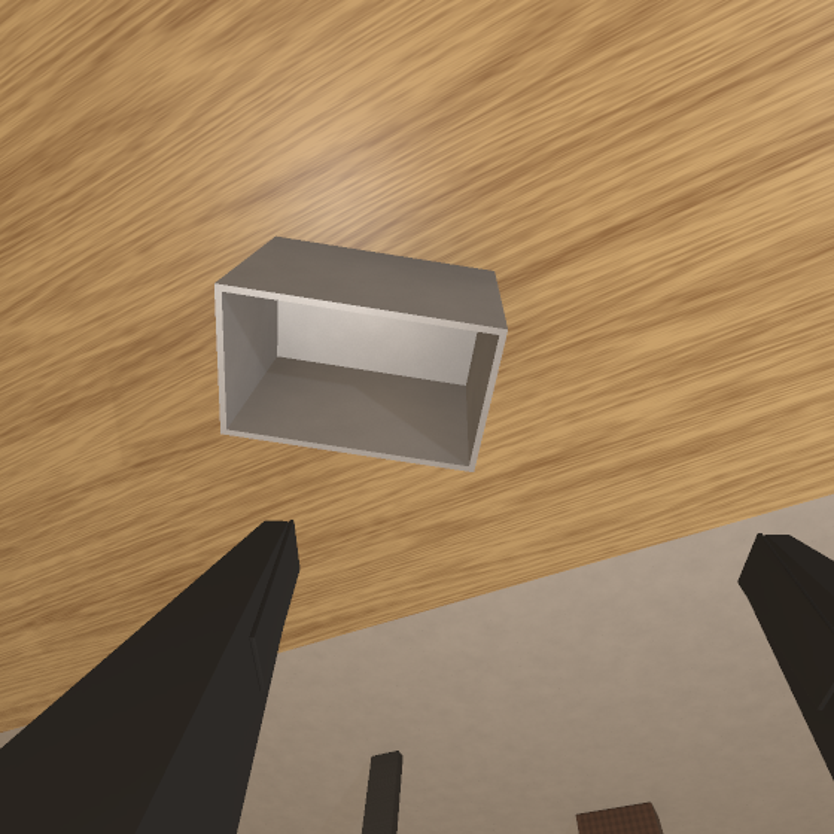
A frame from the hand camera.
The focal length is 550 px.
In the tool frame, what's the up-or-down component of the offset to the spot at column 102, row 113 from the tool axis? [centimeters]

7.4 cm up.

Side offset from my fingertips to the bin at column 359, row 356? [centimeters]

5.3 cm to the left.

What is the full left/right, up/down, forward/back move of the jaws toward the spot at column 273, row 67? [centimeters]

8.0 cm to the left; 9.0 cm up; 16.5 cm forward.

